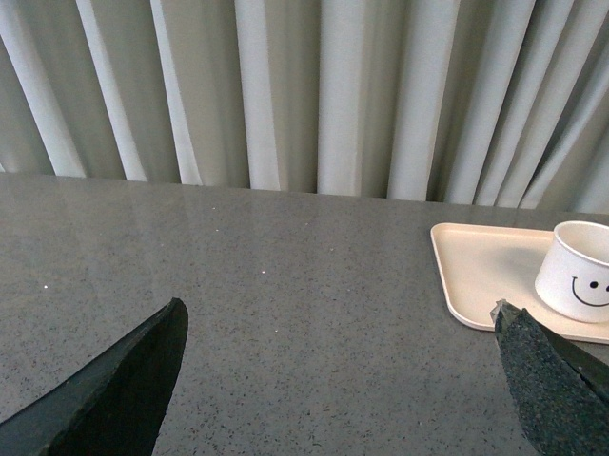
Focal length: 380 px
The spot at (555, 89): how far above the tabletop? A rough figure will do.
It's 206 millimetres up.
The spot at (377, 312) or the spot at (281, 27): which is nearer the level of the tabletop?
The spot at (377, 312) is lower.
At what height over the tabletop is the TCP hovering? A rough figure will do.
I'd estimate 236 millimetres.
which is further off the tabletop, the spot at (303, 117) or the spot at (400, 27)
The spot at (400, 27) is higher.
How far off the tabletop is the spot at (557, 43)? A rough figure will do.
It's 264 millimetres up.
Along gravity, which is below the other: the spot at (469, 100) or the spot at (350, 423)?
The spot at (350, 423) is lower.
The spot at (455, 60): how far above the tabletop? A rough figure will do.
It's 237 millimetres up.
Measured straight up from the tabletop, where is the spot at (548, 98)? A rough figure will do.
Its height is 192 millimetres.
